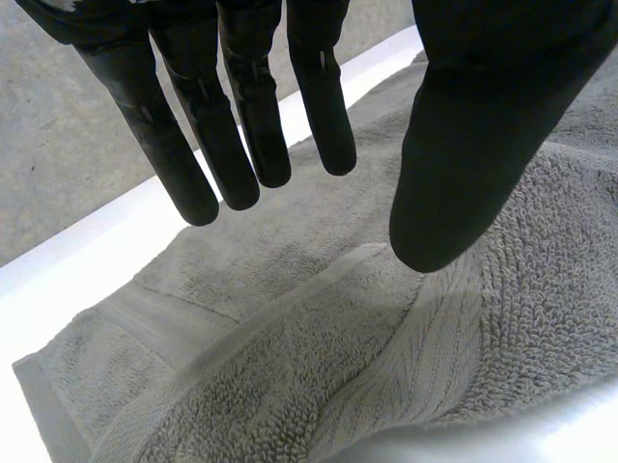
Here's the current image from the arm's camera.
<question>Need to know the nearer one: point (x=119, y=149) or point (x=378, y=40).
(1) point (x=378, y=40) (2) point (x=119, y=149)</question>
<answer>(2)</answer>
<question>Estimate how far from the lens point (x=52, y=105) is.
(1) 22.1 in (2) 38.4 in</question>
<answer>(1)</answer>
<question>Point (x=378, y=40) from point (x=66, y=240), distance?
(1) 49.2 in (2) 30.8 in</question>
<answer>(2)</answer>
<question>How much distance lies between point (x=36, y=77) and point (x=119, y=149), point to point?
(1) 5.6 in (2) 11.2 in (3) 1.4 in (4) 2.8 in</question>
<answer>(1)</answer>
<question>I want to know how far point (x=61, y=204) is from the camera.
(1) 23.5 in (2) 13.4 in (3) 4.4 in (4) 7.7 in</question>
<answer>(1)</answer>
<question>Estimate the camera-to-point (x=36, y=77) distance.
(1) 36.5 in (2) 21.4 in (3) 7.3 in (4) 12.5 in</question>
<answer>(2)</answer>
